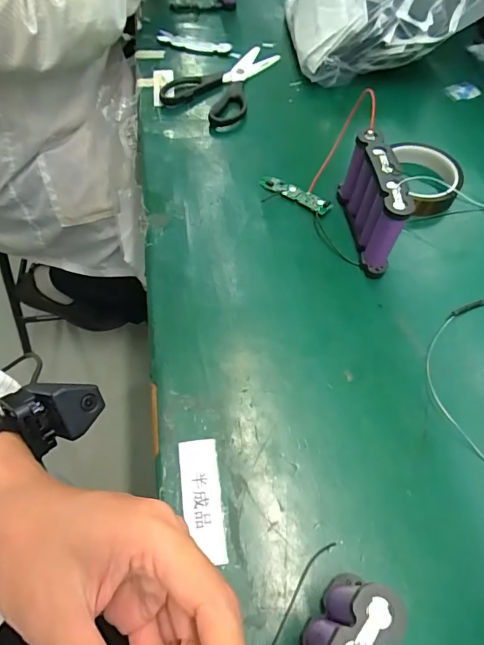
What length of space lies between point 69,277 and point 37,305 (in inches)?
7.08

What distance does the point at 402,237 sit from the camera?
451 millimetres

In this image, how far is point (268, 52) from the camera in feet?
2.066

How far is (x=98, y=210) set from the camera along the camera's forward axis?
0.751 m

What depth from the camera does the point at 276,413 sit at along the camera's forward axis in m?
0.330

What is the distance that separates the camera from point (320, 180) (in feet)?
1.876

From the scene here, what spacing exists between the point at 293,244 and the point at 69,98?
0.466 metres

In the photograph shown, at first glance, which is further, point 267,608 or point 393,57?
point 393,57

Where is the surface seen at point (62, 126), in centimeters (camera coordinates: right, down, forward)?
(-28.7, -31.4, 68.4)

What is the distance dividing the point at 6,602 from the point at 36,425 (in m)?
0.107

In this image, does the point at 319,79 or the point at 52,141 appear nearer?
the point at 319,79

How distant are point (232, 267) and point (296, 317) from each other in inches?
3.17

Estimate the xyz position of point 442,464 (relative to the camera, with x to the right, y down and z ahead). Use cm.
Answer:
(14.8, 10.5, 31.5)

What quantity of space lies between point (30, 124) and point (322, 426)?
652 millimetres

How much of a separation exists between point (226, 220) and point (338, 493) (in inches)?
11.01

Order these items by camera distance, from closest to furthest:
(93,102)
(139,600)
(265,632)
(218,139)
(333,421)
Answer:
(139,600) → (265,632) → (333,421) → (218,139) → (93,102)

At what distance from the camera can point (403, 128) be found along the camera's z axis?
1.934 ft

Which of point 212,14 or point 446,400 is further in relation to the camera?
point 212,14

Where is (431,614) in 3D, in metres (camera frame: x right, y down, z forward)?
(0.117, 0.180, 0.263)

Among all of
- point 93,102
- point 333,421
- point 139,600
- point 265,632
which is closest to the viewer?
point 139,600

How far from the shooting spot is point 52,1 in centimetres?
50.4

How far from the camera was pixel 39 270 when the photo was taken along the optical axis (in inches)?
37.47

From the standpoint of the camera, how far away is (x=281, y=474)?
30.6 cm
